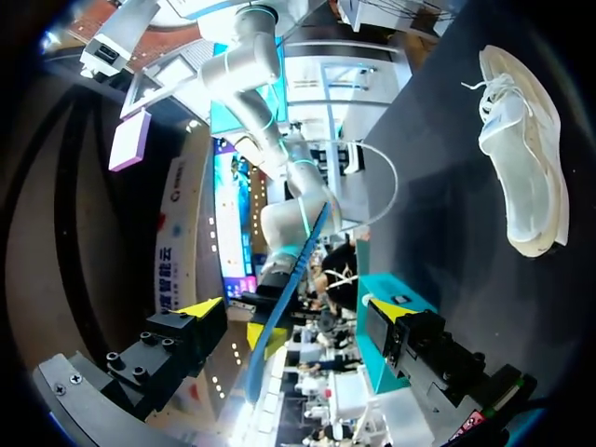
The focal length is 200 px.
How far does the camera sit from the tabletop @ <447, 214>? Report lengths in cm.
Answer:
36 cm.
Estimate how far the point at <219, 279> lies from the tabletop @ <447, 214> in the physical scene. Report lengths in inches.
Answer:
276 in.
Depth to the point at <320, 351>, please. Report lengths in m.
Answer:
5.01 m.
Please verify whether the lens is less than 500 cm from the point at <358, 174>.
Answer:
Yep.
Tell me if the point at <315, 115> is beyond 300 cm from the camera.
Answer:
Yep.
